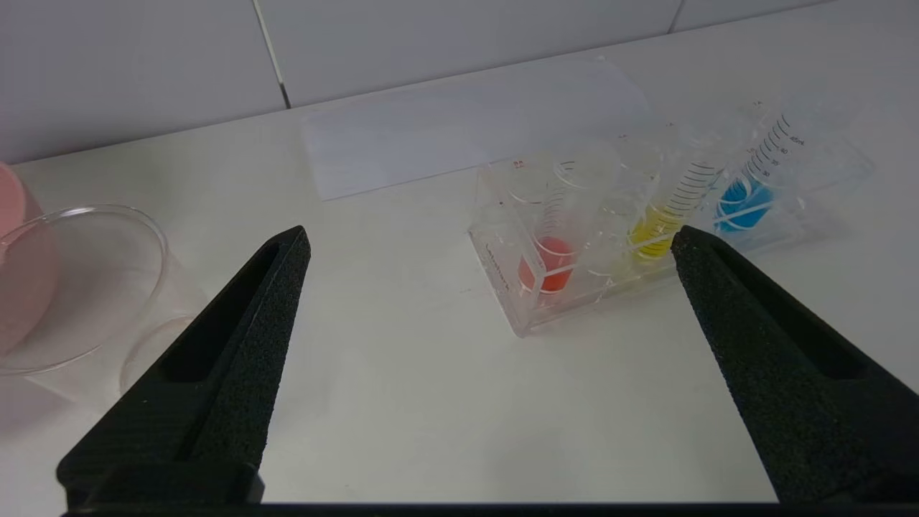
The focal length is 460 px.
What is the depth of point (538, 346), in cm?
29.5
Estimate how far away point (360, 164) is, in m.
0.36
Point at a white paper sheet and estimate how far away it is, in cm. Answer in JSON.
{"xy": [397, 137], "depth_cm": 38.2}
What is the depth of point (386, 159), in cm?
37.0
